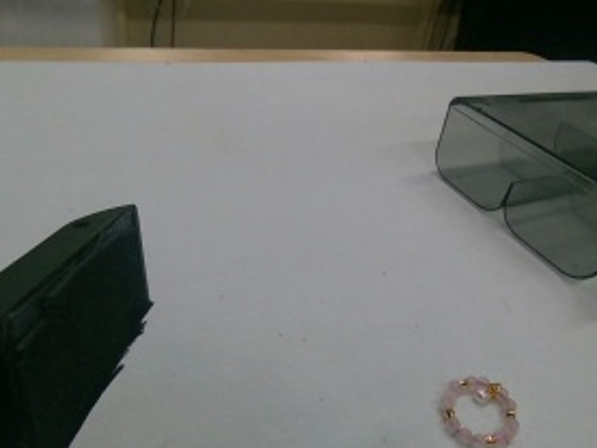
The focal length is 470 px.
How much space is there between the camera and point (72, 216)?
21.4cm

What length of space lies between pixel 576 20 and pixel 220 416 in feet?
4.591

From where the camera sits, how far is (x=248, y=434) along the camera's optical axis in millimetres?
142

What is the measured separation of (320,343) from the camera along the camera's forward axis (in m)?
0.174

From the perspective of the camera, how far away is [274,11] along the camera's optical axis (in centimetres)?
157.0

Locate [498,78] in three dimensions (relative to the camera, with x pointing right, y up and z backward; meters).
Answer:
(0.223, 0.162, -0.504)

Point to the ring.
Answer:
(481, 414)

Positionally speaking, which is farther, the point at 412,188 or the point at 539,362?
the point at 412,188

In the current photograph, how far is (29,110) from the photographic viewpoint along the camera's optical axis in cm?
29.0

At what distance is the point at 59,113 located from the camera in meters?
0.292

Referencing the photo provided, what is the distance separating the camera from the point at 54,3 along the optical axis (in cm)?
281.6

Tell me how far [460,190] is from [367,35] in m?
1.647

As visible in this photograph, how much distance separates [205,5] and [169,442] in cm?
155.0

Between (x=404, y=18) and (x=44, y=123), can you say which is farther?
(x=404, y=18)

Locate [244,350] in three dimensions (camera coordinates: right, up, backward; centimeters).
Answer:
(-1.9, -4.4, -16.7)

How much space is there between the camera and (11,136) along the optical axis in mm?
263

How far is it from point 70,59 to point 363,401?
395mm

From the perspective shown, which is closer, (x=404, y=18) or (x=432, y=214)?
(x=432, y=214)
